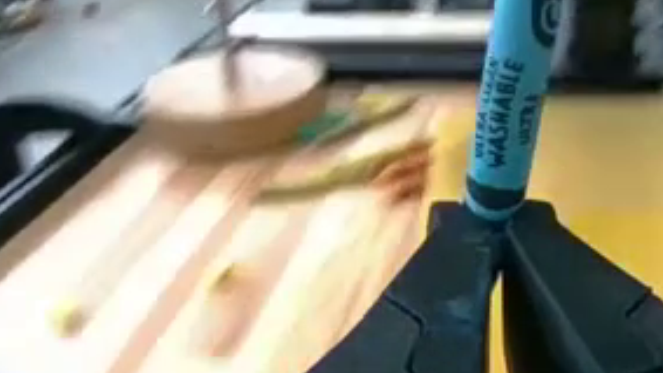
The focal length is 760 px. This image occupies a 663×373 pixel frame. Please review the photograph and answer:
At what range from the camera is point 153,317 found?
420 mm

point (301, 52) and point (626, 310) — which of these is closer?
point (626, 310)

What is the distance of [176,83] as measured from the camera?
61.9cm

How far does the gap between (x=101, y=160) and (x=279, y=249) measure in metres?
0.204

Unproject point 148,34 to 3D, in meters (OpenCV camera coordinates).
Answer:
(-0.904, -0.767, 3.870)

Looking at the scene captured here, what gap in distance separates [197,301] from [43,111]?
0.240 metres

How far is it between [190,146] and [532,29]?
497mm

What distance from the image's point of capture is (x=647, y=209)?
43.4cm

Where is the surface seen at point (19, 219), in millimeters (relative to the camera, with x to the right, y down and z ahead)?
(-197, 19, 516)

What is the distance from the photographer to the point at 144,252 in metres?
0.476

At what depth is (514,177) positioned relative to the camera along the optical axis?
96 mm

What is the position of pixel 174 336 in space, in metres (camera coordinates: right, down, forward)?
(-0.077, 0.075, 0.404)

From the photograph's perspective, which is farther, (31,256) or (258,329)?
(31,256)

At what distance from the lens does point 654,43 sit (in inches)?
23.94

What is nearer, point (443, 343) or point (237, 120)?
point (443, 343)

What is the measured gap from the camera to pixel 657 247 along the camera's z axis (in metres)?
0.406

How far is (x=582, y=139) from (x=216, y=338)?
28.6 cm

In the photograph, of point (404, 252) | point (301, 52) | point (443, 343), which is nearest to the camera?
point (443, 343)

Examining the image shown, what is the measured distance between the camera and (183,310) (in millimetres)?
420

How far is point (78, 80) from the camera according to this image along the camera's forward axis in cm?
340.4

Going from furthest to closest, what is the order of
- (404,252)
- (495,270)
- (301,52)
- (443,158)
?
(301,52) > (443,158) > (404,252) > (495,270)

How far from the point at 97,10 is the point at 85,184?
4068mm

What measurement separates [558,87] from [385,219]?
22.0 centimetres
